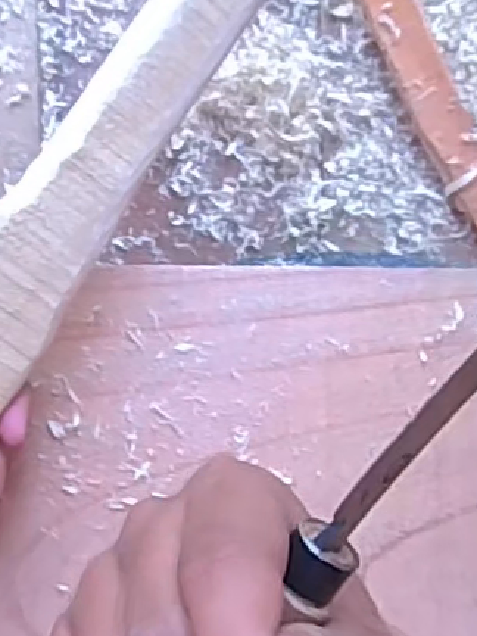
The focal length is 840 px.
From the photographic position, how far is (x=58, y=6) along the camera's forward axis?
0.525m

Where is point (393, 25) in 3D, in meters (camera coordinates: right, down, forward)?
(0.091, -0.177, 0.522)

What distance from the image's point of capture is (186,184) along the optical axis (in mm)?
545

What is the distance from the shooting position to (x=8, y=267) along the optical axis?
0.931ft

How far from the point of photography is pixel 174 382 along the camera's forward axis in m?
0.337

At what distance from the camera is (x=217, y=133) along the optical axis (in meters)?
0.543

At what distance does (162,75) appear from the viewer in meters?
0.305

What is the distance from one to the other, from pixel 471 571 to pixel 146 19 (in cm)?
24.8

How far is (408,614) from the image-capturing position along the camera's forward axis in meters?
0.352

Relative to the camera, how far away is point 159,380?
337 millimetres

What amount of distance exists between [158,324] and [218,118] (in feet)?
0.791

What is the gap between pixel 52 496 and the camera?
12.98 inches

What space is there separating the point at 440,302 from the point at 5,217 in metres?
0.179

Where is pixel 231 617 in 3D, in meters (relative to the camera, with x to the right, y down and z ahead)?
(-0.002, 0.054, 0.156)

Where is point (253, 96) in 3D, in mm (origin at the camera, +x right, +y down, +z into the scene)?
(8, -141, 534)

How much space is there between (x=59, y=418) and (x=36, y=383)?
0.055 ft
